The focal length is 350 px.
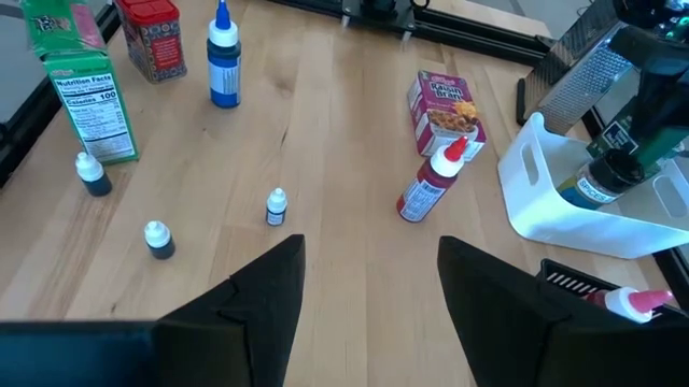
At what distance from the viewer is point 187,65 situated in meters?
0.440

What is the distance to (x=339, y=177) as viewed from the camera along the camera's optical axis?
0.397 m

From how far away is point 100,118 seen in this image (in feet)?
0.946

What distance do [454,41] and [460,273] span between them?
0.622 m

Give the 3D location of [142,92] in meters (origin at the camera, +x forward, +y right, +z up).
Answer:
(0.398, -0.229, 0.113)

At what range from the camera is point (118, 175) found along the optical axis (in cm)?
33.4

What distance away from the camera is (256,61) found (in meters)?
0.473

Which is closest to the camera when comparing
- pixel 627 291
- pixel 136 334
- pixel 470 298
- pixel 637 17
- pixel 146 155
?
pixel 136 334

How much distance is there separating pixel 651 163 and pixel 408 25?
390 mm

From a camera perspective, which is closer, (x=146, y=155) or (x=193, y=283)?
(x=193, y=283)

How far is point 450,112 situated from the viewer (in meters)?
0.442

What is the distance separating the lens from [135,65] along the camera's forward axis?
41.9cm

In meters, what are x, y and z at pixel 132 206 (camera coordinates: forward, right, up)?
(0.321, -0.194, -0.014)

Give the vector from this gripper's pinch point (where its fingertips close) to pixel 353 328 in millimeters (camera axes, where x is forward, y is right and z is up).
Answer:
(197, -1, -101)

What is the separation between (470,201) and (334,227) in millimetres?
178

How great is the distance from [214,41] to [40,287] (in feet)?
0.855

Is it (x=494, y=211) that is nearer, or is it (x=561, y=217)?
(x=561, y=217)

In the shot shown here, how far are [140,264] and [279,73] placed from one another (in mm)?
296

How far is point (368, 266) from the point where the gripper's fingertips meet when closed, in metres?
0.241

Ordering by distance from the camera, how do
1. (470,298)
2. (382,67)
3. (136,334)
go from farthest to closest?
(382,67) → (470,298) → (136,334)

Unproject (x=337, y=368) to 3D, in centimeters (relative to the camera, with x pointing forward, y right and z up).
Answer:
(28.5, -0.5, -14.5)

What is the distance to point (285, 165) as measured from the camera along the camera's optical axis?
389mm

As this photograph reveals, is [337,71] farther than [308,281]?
Yes

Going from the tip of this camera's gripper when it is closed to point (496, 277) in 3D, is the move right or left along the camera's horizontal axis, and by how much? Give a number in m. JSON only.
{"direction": "right", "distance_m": 0.023}

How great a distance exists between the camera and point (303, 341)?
29.1 centimetres

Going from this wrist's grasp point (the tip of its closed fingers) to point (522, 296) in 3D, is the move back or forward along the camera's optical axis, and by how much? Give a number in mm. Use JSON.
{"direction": "back", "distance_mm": 42}

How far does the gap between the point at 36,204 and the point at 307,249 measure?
0.240 metres
